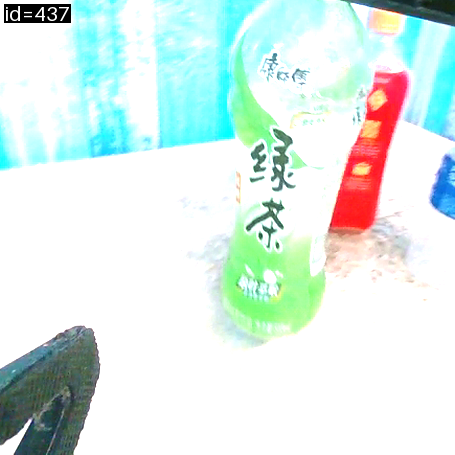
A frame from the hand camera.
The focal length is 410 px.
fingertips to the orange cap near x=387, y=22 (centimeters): 9.1 right, then 5.4 up, then 31.5 forward
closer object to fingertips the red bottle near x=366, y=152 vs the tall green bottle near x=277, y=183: tall green bottle
